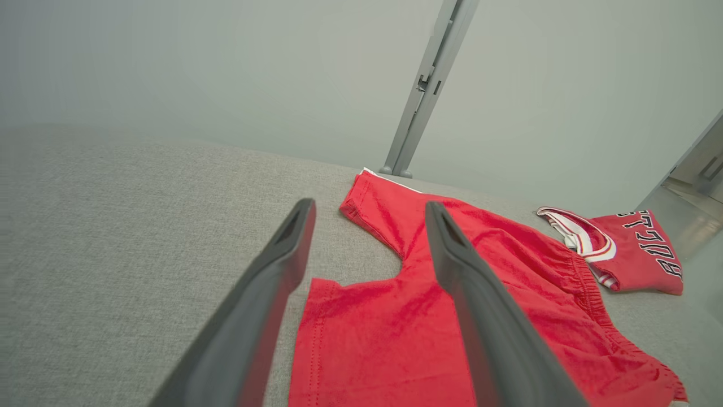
<question>The spot at pixel column 235, row 210 is how far from the camera?</question>
<answer>Looks like 27 cm.</answer>
<question>Compute the norm of the vector from the shorts @ column 396, row 328 to the spot at pixel column 207, row 294.</question>
<answer>They're about 14 cm apart.</answer>
<question>Is the spot at pixel column 336, row 168 in front of the shorts @ column 396, row 328, as seen from the camera?</question>
<answer>no</answer>
<question>Depth estimate for the spot at pixel column 207, row 294, please.</question>
<answer>Maybe 19 cm.</answer>
